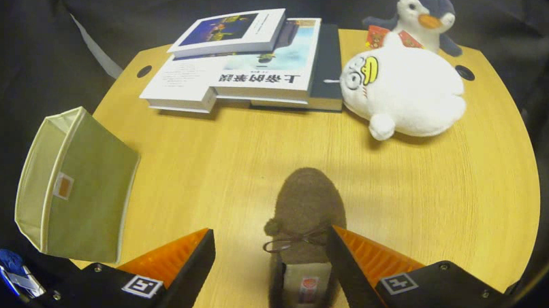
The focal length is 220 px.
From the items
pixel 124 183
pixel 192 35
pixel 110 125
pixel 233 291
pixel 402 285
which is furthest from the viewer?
pixel 110 125

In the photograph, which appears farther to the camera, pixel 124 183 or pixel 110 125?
pixel 110 125

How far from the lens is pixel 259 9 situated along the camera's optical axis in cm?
49.1

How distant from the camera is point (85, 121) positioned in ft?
0.85

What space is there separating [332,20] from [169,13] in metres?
0.51

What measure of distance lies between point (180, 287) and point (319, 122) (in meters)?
0.34

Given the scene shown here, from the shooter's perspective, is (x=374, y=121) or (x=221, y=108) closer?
(x=374, y=121)

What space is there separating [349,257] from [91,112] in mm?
1155

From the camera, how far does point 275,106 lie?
0.40 metres

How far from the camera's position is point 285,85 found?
317 mm

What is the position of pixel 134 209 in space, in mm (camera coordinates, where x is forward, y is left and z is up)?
(350, 262, -124)

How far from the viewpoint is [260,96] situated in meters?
0.35

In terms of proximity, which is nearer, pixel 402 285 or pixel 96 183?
pixel 402 285

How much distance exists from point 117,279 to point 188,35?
0.55m

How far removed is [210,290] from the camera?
26.2 cm

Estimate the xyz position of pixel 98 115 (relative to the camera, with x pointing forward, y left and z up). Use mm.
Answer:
(531, 551, 132)

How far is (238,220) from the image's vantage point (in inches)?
12.25

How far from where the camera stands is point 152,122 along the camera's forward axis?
450mm

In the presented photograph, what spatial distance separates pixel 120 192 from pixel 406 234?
19.03 inches

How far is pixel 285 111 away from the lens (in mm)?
390

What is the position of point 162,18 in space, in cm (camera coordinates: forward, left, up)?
(53.9, 37.3, 51.5)

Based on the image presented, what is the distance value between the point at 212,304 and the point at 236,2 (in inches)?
30.49

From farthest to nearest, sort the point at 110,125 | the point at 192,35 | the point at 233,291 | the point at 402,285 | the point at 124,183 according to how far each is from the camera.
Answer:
the point at 110,125 > the point at 192,35 > the point at 124,183 > the point at 233,291 > the point at 402,285
